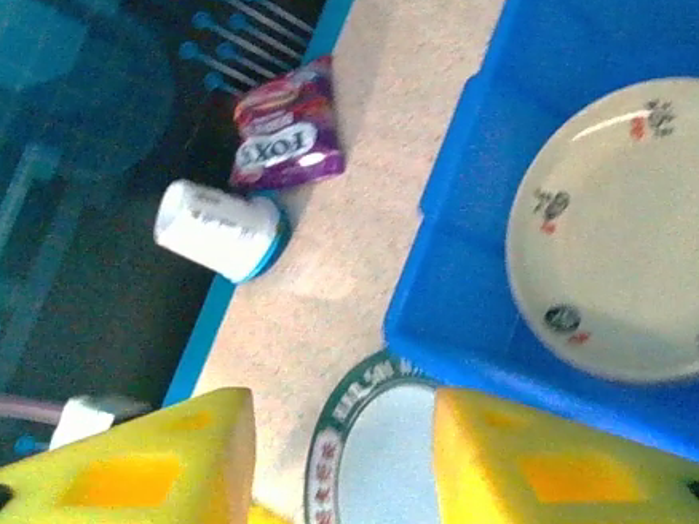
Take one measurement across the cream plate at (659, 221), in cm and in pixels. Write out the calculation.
Physical size ~ 15.0 cm
Edges: (662, 79), (662, 381)
Size in the image = 381 - 79 = 302 px
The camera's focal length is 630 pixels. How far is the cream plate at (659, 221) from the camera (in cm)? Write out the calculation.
Depth = focal length * physical size / size in the image = 630 * 15.0 / 302 = 31.3 cm
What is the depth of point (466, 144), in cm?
35.4
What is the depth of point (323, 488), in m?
0.463
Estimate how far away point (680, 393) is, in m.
0.305
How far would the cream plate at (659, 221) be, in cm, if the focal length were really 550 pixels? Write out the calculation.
Depth = focal length * physical size / size in the image = 550 * 15.0 / 302 = 27.3 cm
